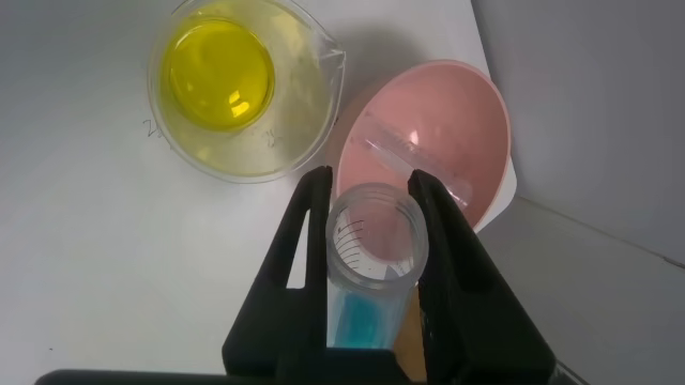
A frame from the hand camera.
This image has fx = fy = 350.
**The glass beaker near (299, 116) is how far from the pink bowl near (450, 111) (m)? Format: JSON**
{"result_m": 0.120}

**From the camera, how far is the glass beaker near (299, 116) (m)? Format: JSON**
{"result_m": 0.265}

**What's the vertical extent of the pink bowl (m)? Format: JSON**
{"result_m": 0.073}

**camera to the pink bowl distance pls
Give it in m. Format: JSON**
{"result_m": 0.277}

